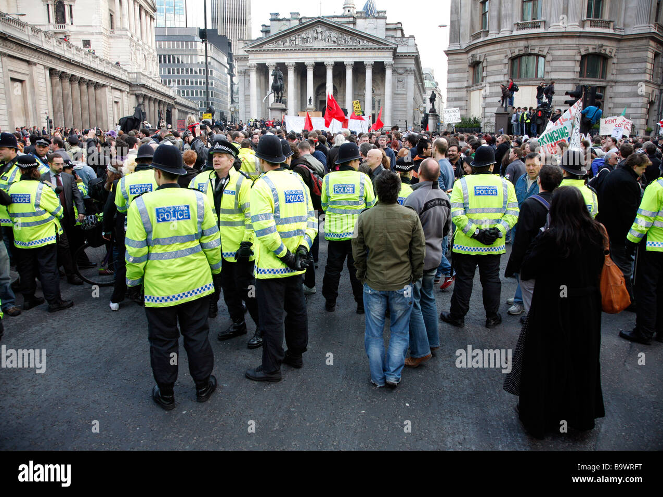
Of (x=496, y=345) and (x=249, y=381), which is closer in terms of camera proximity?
(x=249, y=381)

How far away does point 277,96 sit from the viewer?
3236 cm

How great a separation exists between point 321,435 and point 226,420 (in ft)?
2.70

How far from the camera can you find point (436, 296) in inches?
282

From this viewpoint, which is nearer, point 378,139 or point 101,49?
point 378,139

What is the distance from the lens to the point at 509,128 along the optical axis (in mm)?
23948

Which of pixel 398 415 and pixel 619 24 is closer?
pixel 398 415

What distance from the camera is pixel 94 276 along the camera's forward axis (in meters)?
8.08

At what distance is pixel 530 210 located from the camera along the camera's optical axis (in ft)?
14.8

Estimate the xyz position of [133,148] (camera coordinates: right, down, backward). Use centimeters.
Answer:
(-361, -183, -847)

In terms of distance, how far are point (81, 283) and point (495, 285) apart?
21.2 ft

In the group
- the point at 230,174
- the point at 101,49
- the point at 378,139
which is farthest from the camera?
the point at 101,49

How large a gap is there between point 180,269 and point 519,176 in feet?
23.8

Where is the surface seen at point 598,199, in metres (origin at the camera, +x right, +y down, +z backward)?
(3.83, -0.70, -6.67)

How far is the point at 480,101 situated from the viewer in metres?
38.4

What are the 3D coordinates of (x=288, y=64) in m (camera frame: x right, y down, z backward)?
(-6.32, -27.31, -68.86)

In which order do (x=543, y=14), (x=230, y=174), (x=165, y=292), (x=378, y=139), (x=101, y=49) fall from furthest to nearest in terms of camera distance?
(x=101, y=49) > (x=543, y=14) > (x=378, y=139) > (x=230, y=174) > (x=165, y=292)

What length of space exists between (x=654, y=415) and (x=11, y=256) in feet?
29.3

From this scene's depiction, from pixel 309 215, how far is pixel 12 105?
122 feet

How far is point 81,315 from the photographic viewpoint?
6323 millimetres

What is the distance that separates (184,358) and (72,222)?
438 centimetres

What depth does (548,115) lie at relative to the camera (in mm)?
19275

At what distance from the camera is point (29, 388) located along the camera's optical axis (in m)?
4.45
